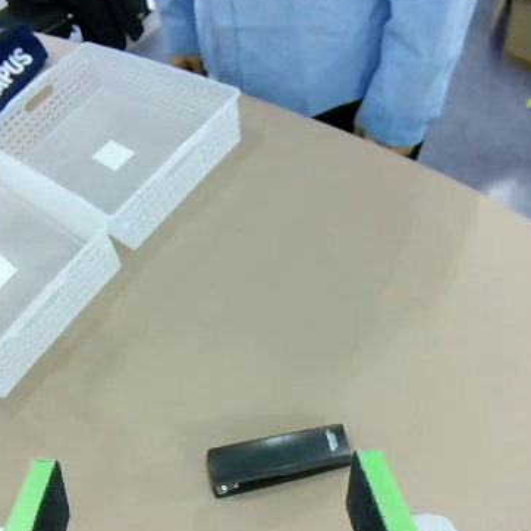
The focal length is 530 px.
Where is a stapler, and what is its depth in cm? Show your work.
Position in the image: (279, 461)
Opposite edges: (209, 475), (348, 440)
Span in the image = sqrt((348 - 209)**2 + (475 - 440)**2) = 143 px
True span ~ 11.4 cm
Depth = focal length * true span / span in the image = 530 * 11.4 / 143 = 42.3 cm
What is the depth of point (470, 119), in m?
1.715
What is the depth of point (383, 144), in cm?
64.9
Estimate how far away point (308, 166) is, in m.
0.577
